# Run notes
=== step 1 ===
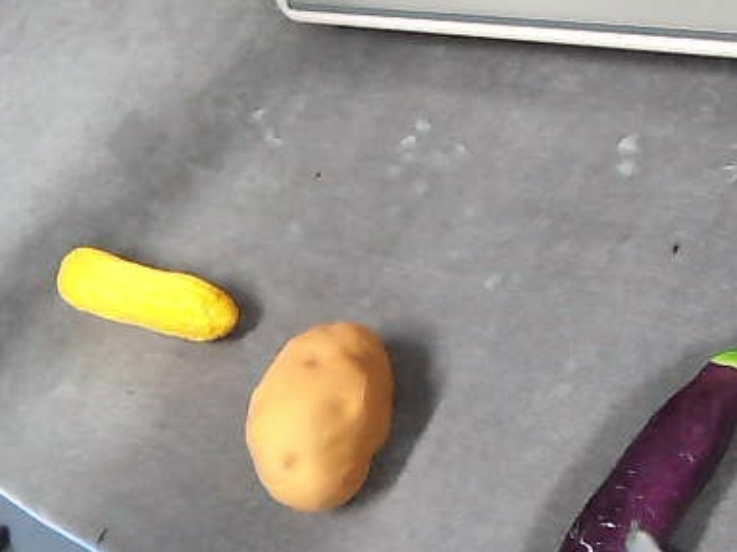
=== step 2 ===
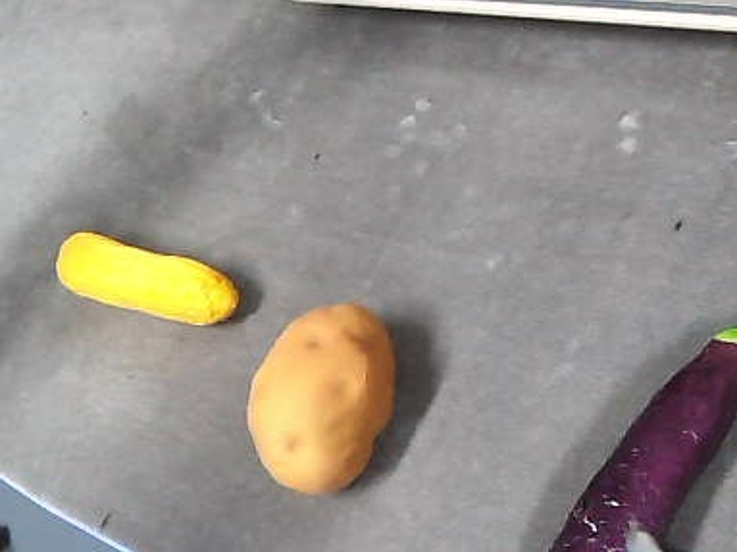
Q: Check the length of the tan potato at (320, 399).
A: Approximately 9.1 cm.
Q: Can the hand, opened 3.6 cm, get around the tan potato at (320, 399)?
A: no
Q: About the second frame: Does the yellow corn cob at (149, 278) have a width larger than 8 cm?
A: no
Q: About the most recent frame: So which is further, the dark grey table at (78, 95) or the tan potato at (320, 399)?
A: My answer is the dark grey table.
